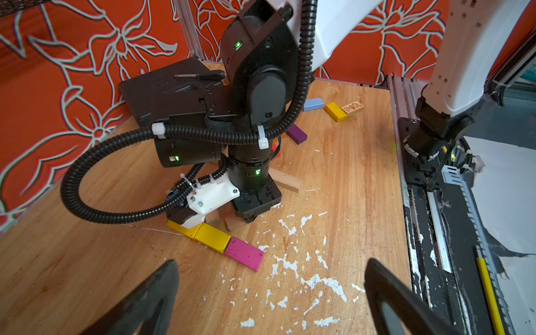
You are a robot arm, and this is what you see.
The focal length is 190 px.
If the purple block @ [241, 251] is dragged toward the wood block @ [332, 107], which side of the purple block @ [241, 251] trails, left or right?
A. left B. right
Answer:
A
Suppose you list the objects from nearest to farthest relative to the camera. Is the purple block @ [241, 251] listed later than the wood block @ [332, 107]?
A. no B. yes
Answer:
A
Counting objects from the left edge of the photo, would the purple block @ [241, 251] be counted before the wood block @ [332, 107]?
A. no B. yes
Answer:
B
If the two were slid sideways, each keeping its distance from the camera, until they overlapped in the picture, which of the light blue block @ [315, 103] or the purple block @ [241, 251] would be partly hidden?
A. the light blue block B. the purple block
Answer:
A
